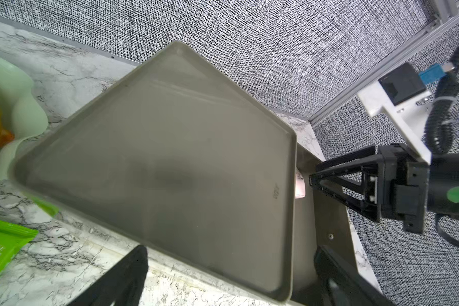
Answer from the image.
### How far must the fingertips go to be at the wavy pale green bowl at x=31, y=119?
313mm

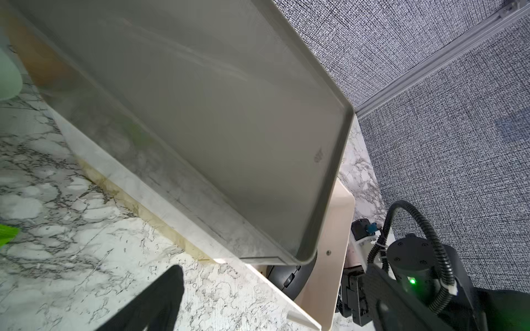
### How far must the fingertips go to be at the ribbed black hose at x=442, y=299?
232mm

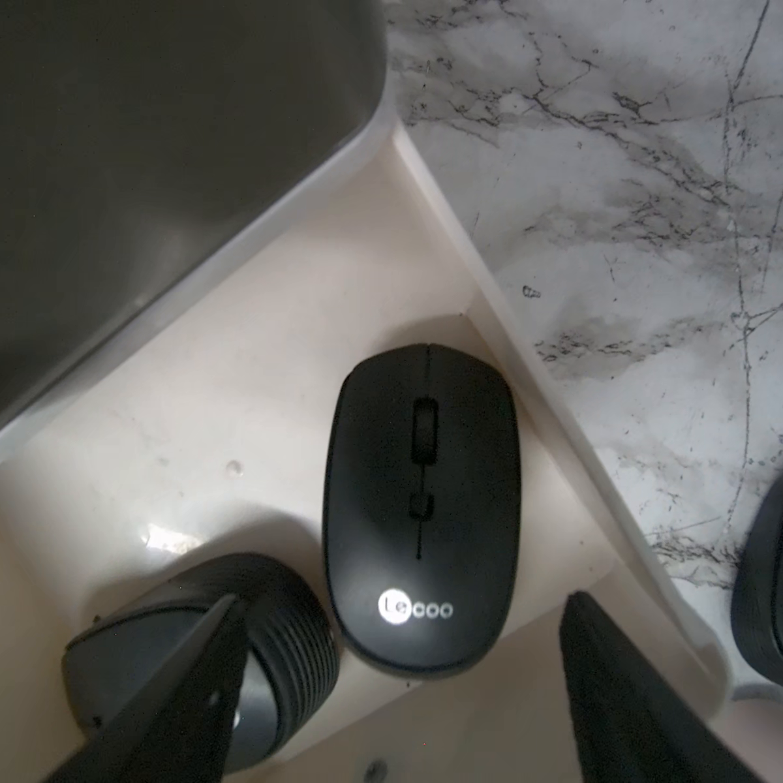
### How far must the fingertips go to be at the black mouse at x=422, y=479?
38mm

